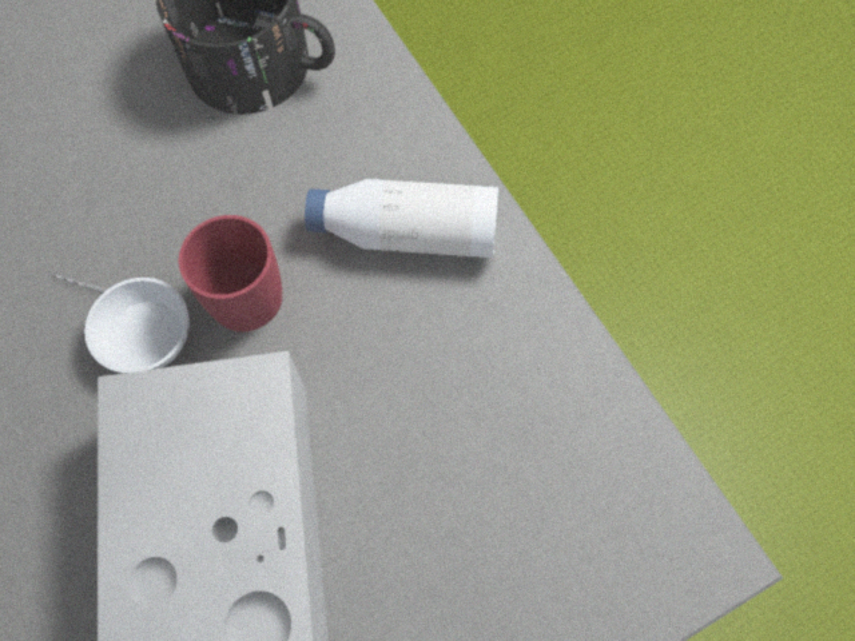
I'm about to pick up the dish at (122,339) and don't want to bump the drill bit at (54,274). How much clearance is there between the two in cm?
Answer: 1.2 cm
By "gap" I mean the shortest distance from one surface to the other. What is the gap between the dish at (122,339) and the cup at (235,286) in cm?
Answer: 1.0 cm
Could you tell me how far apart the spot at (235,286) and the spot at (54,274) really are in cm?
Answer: 13.2 cm
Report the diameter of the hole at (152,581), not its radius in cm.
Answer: 2.7 cm
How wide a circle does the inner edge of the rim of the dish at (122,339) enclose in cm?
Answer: 6.5 cm
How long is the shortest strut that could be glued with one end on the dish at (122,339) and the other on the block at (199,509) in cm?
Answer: 1.9 cm
